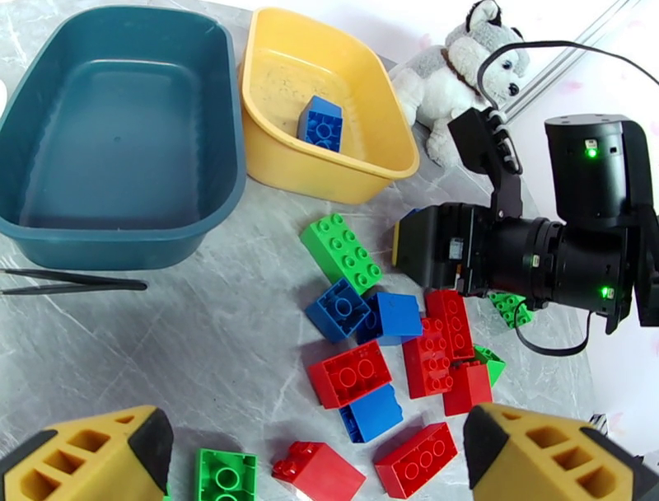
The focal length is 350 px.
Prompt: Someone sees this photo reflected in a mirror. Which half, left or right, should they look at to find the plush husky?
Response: left

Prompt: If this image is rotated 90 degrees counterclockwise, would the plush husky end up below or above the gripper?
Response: above

